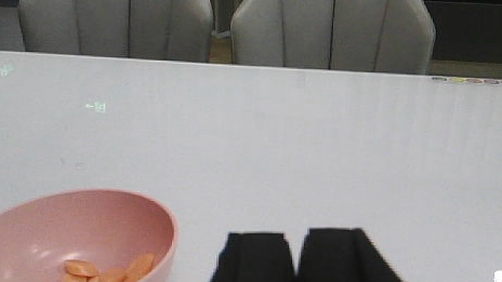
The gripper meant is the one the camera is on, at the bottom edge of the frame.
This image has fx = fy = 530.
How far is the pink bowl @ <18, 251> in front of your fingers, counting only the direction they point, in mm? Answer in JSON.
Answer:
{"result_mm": 204}
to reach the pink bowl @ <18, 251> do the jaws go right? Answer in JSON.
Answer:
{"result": false}
